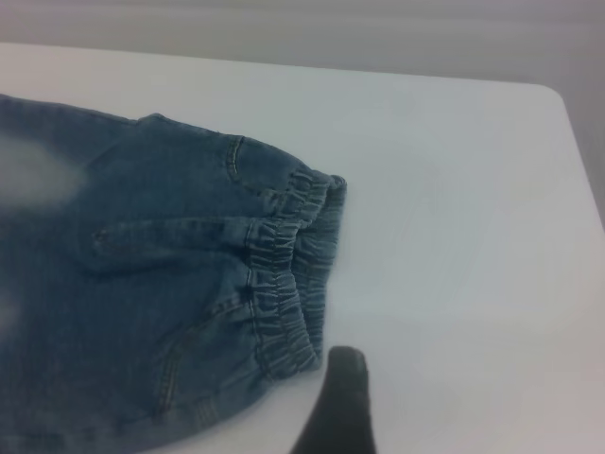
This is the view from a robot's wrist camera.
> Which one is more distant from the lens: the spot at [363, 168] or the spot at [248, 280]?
the spot at [363, 168]
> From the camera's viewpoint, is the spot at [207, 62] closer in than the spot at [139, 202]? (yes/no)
no
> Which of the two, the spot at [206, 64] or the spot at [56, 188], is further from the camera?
the spot at [206, 64]
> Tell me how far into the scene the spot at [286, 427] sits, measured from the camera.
~0.427 m
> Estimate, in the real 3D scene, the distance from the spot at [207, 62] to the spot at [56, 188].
~0.274 m
